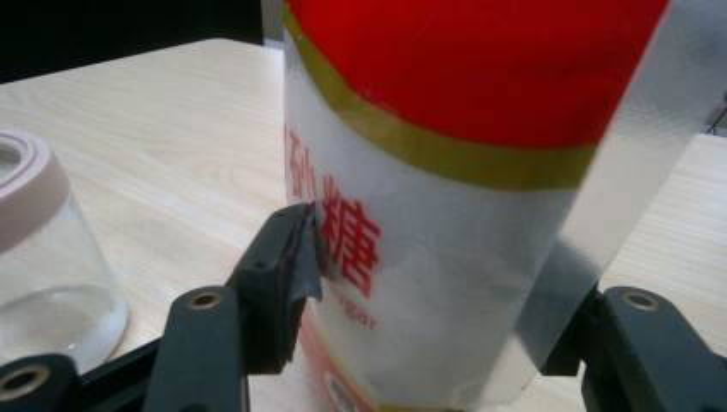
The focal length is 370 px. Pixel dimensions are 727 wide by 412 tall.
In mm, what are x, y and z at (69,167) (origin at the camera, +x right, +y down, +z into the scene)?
(-244, -32, 307)

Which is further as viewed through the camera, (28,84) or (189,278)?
(28,84)

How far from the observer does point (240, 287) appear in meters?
0.071

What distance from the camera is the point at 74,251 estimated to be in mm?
147

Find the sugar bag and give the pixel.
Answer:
(446, 213)

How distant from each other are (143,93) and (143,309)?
13.68 inches

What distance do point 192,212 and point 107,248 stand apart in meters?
0.055

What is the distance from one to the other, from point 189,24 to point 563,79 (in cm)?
135.7

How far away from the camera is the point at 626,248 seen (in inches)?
9.63

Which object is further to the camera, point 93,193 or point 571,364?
point 93,193

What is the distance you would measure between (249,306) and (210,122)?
13.98 inches

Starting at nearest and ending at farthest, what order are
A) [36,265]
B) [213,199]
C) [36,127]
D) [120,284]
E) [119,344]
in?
[36,265] < [119,344] < [120,284] < [213,199] < [36,127]

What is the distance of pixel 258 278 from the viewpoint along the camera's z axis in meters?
0.070

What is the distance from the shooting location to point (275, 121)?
0.392 m

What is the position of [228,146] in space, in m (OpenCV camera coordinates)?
(-0.123, -0.054, 0.343)

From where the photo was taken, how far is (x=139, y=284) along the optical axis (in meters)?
0.208

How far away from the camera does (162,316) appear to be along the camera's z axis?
191mm

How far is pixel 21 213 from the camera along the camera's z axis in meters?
0.121
